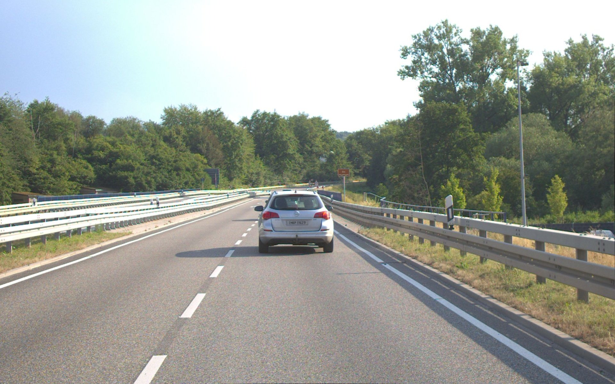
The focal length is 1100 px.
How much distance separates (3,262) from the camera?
24252 millimetres

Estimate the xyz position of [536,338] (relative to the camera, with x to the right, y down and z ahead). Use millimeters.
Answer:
(2454, 1582, 11647)

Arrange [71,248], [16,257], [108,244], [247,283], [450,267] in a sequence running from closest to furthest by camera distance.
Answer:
[247,283] → [450,267] → [16,257] → [71,248] → [108,244]

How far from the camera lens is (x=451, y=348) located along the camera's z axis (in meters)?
11.1

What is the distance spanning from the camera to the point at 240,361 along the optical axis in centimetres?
1007

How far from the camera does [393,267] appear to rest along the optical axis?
24.1 meters

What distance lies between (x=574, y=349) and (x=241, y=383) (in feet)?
11.4

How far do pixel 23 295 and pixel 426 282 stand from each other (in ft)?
23.3

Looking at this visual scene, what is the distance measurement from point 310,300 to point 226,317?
95.3 inches

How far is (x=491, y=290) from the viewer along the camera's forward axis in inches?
639

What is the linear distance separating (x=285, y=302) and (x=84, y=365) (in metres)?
6.36

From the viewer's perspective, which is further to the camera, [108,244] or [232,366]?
[108,244]

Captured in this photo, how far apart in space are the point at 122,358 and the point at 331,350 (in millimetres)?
2070

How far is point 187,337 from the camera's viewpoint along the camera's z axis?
39.0 feet

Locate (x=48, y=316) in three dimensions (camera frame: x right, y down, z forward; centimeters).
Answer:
(-326, 162, 1394)

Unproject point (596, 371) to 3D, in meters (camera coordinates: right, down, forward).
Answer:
(2.48, 1.55, 9.35)

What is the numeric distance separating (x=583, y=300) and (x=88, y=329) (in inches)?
218

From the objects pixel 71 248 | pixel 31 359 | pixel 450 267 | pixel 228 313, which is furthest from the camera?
pixel 71 248

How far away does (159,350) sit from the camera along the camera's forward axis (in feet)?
35.3

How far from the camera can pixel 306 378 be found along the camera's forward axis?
30.2 feet

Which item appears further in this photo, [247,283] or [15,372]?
[247,283]

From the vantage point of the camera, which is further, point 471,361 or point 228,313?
point 228,313

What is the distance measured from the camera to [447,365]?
9776 millimetres
